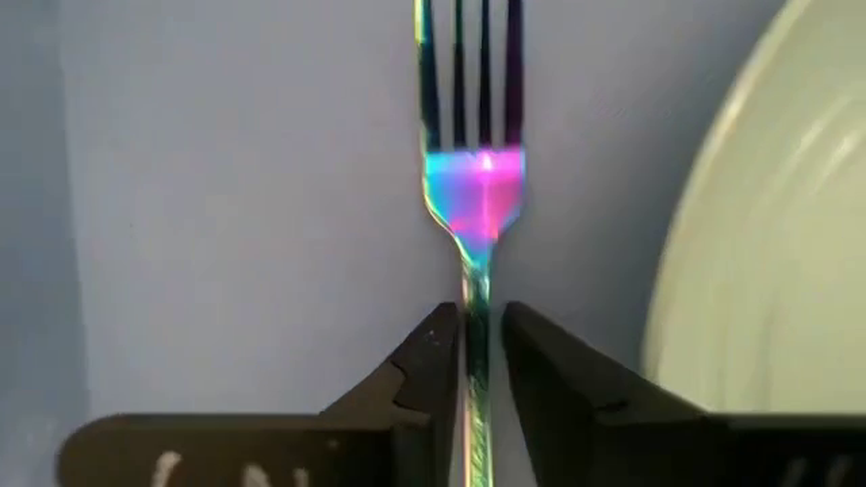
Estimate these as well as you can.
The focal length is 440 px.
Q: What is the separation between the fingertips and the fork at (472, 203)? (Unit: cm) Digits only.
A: 3.0
